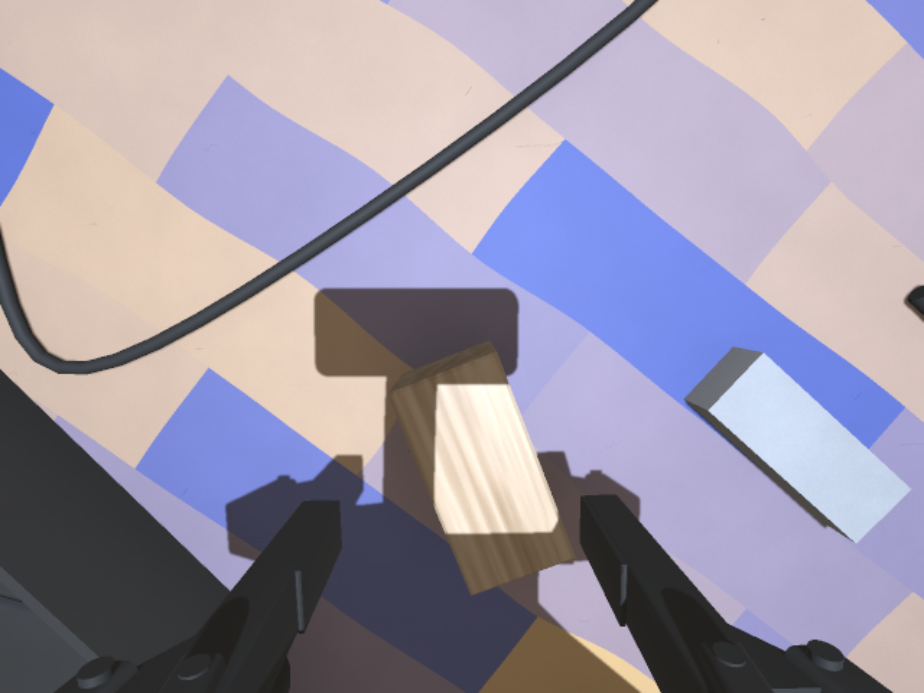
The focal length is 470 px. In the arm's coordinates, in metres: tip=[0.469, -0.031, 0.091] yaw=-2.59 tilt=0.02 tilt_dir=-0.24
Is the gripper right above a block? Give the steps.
Block: pixel (480, 468)
Spot straight below the gripper: (461, 482)
Offset right in the image ≈ 0.007 m
Offset up in the image ≈ 0.005 m
Image right, in the arm's axes = (cos(yaw), sin(yaw)) = (cos(-2.59), sin(-2.59)) = (-0.852, -0.524)
Image up, in the arm's axes = (-sin(yaw), cos(yaw)) = (0.524, -0.852)
Move = offset right · image right + offset up · image up = 0.007 · (-0.852, -0.524) + 0.005 · (0.524, -0.852) = (-0.003, -0.008) m
Target = tip + move = (0.469, -0.031) + (-0.003, -0.008) = (0.466, -0.039) m
Length of the move = √((-0.003)² + (-0.008)²) = 0.009 m
Lined up (within 0.02 m)? 0.009 < 0.02, so yes
